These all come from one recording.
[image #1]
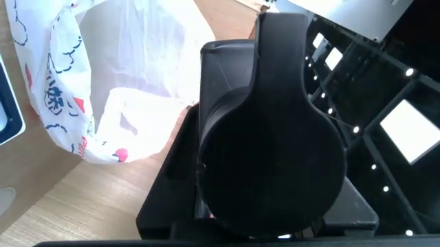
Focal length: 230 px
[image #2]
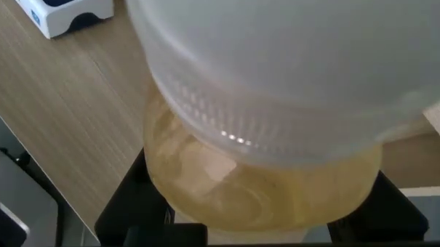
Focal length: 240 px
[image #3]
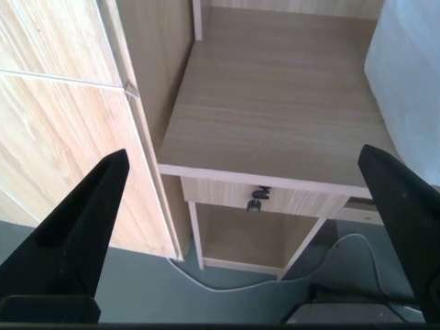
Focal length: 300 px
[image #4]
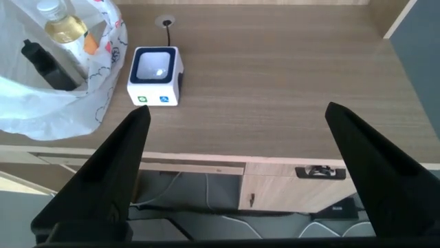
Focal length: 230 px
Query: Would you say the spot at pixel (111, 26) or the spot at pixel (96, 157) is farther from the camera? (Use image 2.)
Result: The spot at pixel (111, 26).
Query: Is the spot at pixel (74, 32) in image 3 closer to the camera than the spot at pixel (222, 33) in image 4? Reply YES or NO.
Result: YES.
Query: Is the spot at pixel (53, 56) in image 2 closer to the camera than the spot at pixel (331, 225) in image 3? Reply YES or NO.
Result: YES.
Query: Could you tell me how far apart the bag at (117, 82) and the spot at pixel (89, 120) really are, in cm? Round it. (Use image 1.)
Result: Approx. 14cm.
